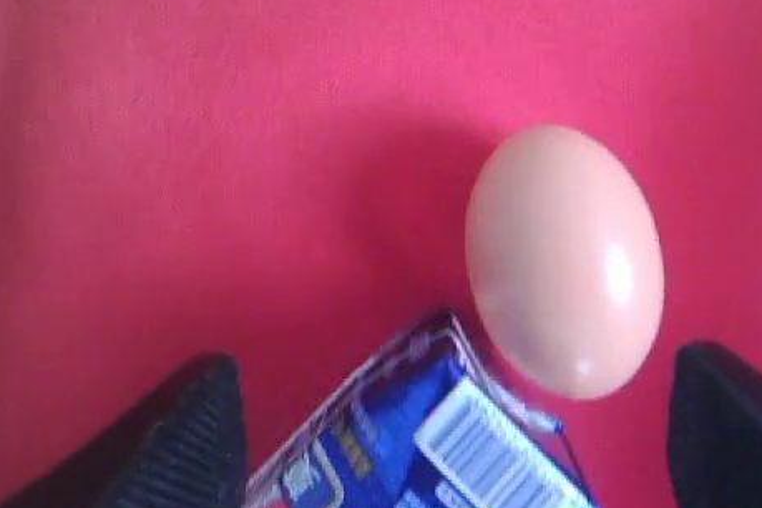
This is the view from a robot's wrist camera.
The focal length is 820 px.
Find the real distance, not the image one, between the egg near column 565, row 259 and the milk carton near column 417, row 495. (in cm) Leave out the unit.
5.2

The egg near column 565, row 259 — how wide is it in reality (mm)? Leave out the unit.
40

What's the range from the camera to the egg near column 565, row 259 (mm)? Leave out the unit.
158

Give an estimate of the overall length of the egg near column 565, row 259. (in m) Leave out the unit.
0.058

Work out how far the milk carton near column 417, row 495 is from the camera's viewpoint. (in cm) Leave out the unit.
15.3

